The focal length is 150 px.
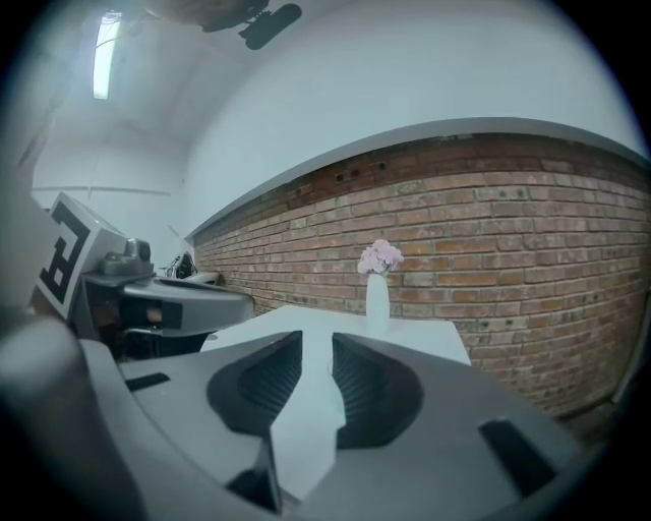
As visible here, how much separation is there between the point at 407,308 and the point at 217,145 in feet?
6.08

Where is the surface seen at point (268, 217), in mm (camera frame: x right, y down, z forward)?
(-329, -264, 910)

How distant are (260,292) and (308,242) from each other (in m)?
0.52

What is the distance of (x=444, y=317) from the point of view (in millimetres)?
454

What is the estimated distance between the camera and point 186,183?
1.67 meters

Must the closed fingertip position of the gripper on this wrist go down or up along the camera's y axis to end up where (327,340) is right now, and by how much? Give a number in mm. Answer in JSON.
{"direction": "down", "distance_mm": 211}

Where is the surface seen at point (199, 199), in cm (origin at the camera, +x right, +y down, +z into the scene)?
(-124.2, -61.3, 127.9)

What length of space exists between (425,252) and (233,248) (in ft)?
4.25

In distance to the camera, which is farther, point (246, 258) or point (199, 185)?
point (199, 185)

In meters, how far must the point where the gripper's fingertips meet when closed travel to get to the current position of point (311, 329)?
0.49

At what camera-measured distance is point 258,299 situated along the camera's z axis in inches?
39.91

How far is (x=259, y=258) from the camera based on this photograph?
3.204 ft

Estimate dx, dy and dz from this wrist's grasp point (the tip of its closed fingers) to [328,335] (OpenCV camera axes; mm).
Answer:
(31, 208, 392)

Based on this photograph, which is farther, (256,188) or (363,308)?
(256,188)

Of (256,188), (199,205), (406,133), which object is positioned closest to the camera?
(406,133)

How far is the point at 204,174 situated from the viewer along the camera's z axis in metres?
1.20

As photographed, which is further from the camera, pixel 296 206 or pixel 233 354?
pixel 296 206

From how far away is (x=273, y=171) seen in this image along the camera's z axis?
0.67 m

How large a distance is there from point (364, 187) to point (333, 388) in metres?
0.67

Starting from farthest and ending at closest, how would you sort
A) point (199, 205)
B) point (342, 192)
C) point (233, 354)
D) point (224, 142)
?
point (199, 205) > point (224, 142) > point (342, 192) > point (233, 354)

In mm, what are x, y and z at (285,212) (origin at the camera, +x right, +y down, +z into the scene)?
(-200, -266, 827)

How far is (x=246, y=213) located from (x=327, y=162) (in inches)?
28.56

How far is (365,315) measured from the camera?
24.21 inches

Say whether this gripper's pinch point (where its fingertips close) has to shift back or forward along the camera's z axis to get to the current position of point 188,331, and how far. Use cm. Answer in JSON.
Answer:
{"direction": "back", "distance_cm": 3.2}

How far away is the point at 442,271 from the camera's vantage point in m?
0.46

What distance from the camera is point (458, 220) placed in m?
0.42

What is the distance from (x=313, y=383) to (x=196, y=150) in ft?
8.86
